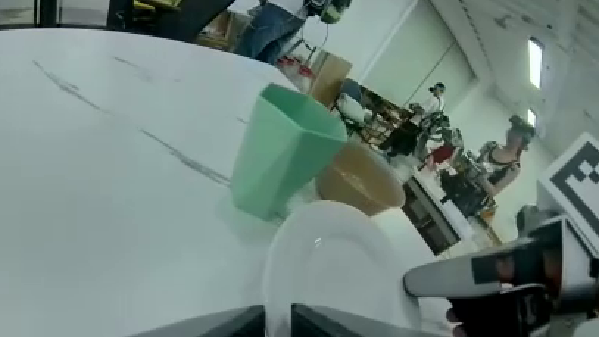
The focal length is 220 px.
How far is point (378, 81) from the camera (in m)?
3.258
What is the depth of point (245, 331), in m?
0.085
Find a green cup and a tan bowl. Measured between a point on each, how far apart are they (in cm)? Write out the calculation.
Green cup: pixel (284, 150), depth ≈ 13.2 cm
Tan bowl: pixel (367, 180), depth ≈ 28.2 cm
Offset across the image ≈ 11.4 cm
Depth offset = 28.2 − 13.2 = 15.0 cm
Straight-line distance = √(offset across the image² + depth offset²) = √(11.4² + 15.0²) = 18.8 cm
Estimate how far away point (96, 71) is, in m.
0.223
